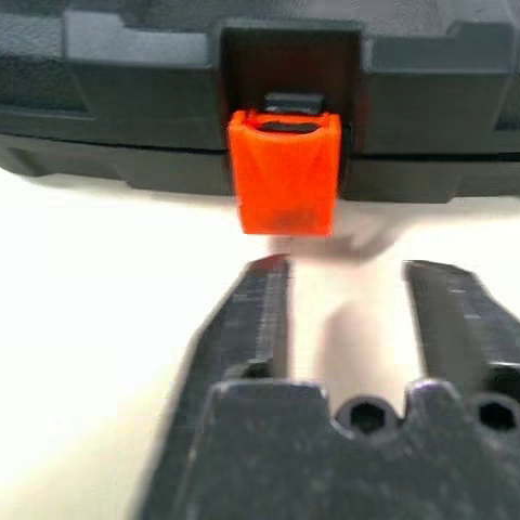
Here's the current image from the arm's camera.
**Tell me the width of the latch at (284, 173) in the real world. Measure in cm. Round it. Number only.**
3

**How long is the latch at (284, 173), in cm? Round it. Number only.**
4

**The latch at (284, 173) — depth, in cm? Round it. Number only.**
11

